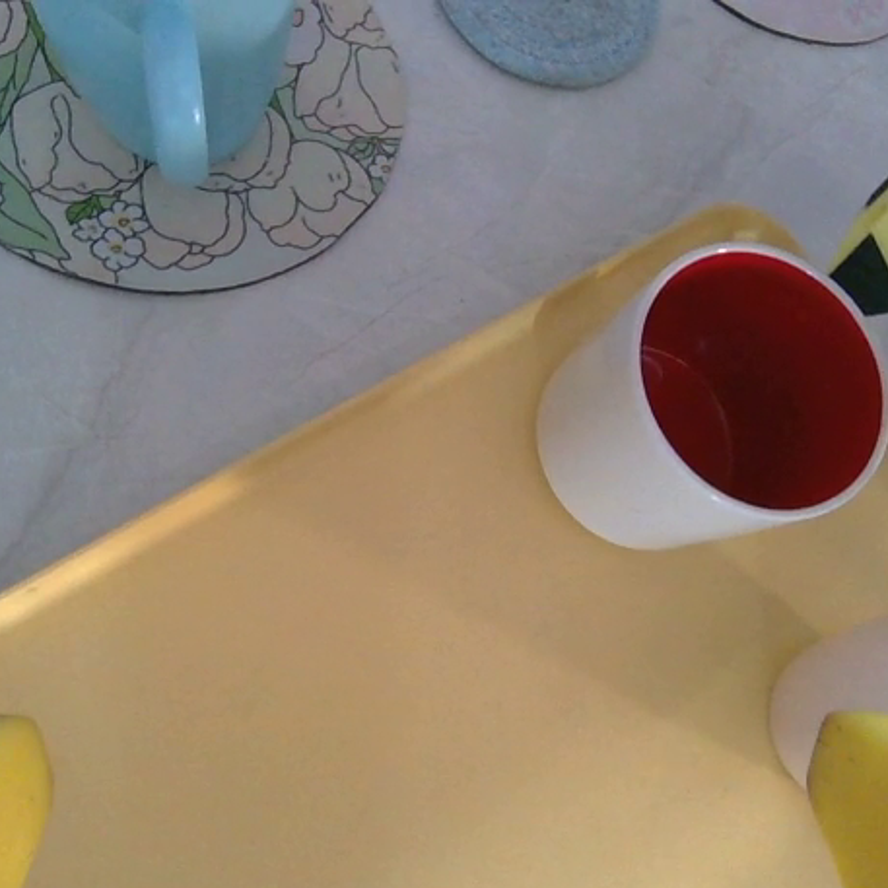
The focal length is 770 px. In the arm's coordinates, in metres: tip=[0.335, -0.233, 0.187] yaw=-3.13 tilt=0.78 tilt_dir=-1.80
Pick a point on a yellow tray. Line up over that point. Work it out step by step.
Yellow tray: at (352, 690)
Where the gripper would land: (310, 724)
Offset right in the picture ≈ 0.013 m
Offset up in the picture ≈ 0.011 m
Picture right, in the arm's axes = (cos(yaw), sin(yaw)) = (cos(-3.13), sin(-3.13)) = (-1.000, -0.012)
Picture up, in the arm's axes = (-sin(yaw), cos(yaw)) = (0.012, -1.000)
Move = offset right * picture right + offset up * picture up = 0.013 * (-1.000, -0.012) + 0.011 * (0.012, -1.000) = (-0.013, -0.011) m
Goal = tip + move = (0.335, -0.233) + (-0.013, -0.011) = (0.322, -0.244) m
Distance to move = sqrt((-0.013)^2 + (-0.011)^2) = 0.017 m
Lined up to begin with (within 0.02 m)? 0.017 < 0.02, so yes
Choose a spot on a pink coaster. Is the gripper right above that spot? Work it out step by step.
Pink coaster: at (857, 30)
Where the gripper would land: (310, 724)
Offset right in the picture ≈ 0.259 m
Offset up in the picture ≈ 0.326 m
Picture right, in the arm's axes = (cos(yaw), sin(yaw)) = (cos(-3.13), sin(-3.13)) = (-1.000, -0.012)
Picture up, in the arm's axes = (-sin(yaw), cos(yaw)) = (0.012, -1.000)
Move = offset right * picture right + offset up * picture up = 0.259 * (-1.000, -0.012) + 0.326 * (0.012, -1.000) = (-0.255, -0.329) m
Goal = tip + move = (0.335, -0.233) + (-0.255, -0.329) = (0.080, -0.562) m
Distance to move = sqrt((-0.255)^2 + (-0.329)^2) = 0.416 m
Lined up (within 0.02 m)? 0.416 >= 0.02, so no
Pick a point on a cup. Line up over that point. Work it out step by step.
Cup: at (725, 412)
Where the gripper would land: (310, 724)
Offset right in the picture ≈ 0.152 m
Offset up in the picture ≈ 0.112 m
Picture right, in the arm's axes = (cos(yaw), sin(yaw)) = (cos(-3.13), sin(-3.13)) = (-1.000, -0.012)
Picture up, in the arm's axes = (-sin(yaw), cos(yaw)) = (0.012, -1.000)
Move = offset right * picture right + offset up * picture up = 0.152 * (-1.000, -0.012) + 0.112 * (0.012, -1.000) = (-0.151, -0.114) m
Goal = tip + move = (0.335, -0.233) + (-0.151, -0.114) = (0.184, -0.347) m
Distance to move = sqrt((-0.151)^2 + (-0.114)^2) = 0.189 m
Lined up to begin with (within 0.02 m)? 0.189 >= 0.02, so no
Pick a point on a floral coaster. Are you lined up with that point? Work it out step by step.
Floral coaster: at (16, 150)
Where the gripper would land: (310, 724)
Offset right in the picture ≈ -0.112 m
Offset up in the picture ≈ 0.194 m
Picture right, in the arm's axes = (cos(yaw), sin(yaw)) = (cos(-3.13), sin(-3.13)) = (-1.000, -0.012)
Picture up, in the arm's axes = (-sin(yaw), cos(yaw)) = (0.012, -1.000)
Move = offset right * picture right + offset up * picture up = -0.112 * (-1.000, -0.012) + 0.194 * (0.012, -1.000) = (0.114, -0.193) m
Goal = tip + move = (0.335, -0.233) + (0.114, -0.193) = (0.449, -0.426) m
Distance to move = sqrt(0.114^2 + (-0.193)^2) = 0.224 m
Lined up (within 0.02 m)? 0.224 >= 0.02, so no
